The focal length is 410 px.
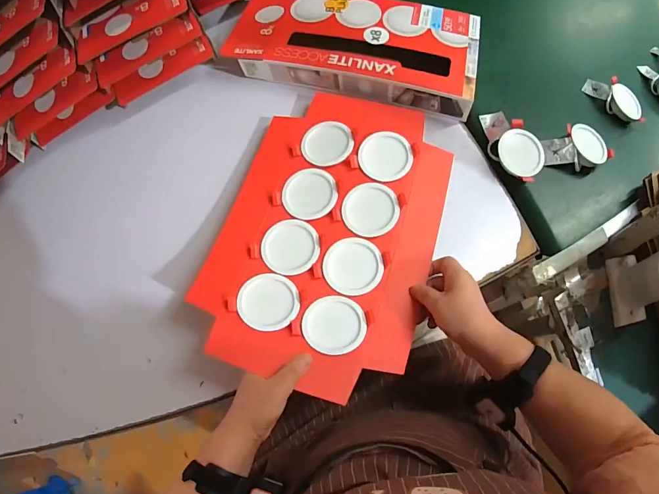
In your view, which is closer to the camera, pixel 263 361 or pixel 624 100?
pixel 263 361

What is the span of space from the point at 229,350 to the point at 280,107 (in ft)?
1.231

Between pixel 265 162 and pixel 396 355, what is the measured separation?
0.307 meters

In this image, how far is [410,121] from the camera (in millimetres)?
546

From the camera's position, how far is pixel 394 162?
52.2cm

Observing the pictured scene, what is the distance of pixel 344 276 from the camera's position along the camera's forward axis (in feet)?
1.572

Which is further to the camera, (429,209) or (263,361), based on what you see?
(429,209)

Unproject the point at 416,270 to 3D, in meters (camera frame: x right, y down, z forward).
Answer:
(0.107, 0.029, 0.487)

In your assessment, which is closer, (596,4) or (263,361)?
(263,361)

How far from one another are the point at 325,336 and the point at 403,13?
50.1 cm

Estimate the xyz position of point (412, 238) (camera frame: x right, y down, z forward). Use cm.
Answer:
(10.3, -1.0, 49.8)

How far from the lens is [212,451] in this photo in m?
0.368

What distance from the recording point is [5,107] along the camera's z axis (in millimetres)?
454

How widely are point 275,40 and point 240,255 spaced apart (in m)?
0.339

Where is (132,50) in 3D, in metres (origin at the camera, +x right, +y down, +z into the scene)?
(-0.297, -0.300, 0.514)

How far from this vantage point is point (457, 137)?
0.560 m

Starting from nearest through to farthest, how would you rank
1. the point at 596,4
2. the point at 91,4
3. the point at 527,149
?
the point at 91,4 < the point at 527,149 < the point at 596,4

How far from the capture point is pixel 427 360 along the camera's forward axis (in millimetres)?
512

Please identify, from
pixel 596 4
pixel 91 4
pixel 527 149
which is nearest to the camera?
pixel 91 4

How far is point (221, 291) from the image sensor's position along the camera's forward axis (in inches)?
18.21

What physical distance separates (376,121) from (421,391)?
37.3cm

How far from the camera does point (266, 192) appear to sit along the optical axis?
526 millimetres

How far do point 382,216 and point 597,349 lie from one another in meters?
0.376
